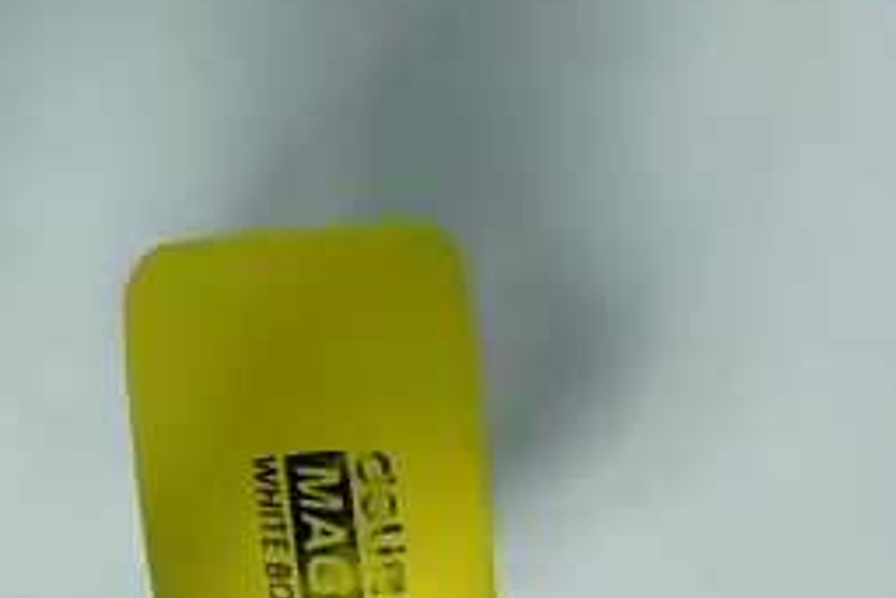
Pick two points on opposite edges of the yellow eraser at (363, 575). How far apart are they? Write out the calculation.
True size ≈ 4.5 cm
Opposite edges: (154, 595), (492, 564)
Apparent size = √((492 − 154)² + (595 − 564)²) = 339 px
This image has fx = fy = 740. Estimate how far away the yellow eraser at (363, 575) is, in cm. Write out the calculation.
Depth = focal length × true size / apparent size = 740 × 4.5 / 339 = 9.8 cm
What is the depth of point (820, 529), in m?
0.172
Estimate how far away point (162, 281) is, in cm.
9.9
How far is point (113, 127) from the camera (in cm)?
16.9
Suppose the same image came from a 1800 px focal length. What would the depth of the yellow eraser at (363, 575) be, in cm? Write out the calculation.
Depth = focal length × true size / apparent size = 1800 × 4.5 / 339 = 23.9 cm
